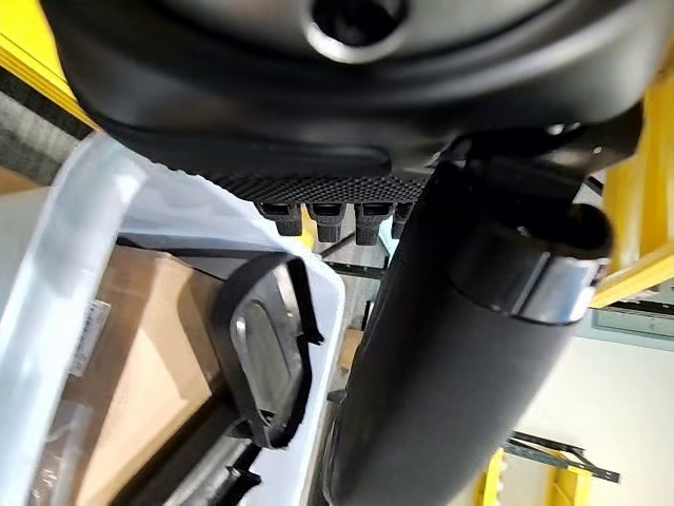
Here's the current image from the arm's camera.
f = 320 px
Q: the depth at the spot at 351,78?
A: ~4.5 cm
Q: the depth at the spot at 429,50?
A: ~4.1 cm
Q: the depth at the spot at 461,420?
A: ~7.1 cm
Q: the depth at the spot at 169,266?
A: ~31.7 cm
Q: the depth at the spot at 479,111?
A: ~4.5 cm
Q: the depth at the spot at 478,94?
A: ~4.3 cm
